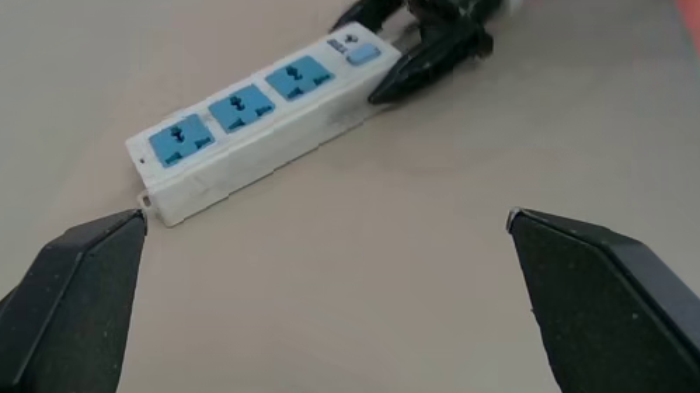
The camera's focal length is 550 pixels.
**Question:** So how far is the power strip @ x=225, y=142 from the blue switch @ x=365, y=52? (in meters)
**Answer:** roughly 0.109 m

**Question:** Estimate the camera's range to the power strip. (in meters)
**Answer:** roughly 0.332 m

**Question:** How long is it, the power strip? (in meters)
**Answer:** roughly 0.178 m

